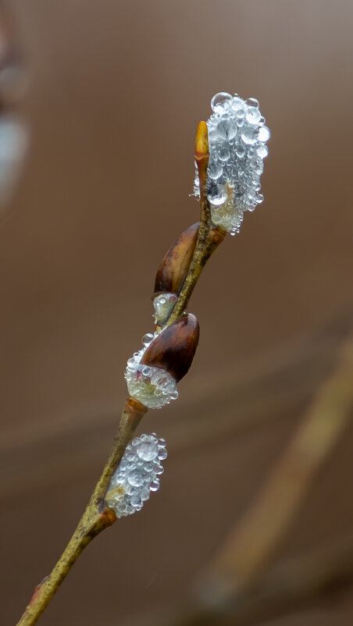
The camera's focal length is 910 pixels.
### What's the distance to the cluster of water droplet seen at (234,159) from the camera position? Answer in centimeters. Roughly is fine.
9 centimetres

### Checking: how far is the cluster of water droplet seen at (234,159) from the twig seen at (130,410)? Answer in centimeters. Roughly is fine.
3 centimetres

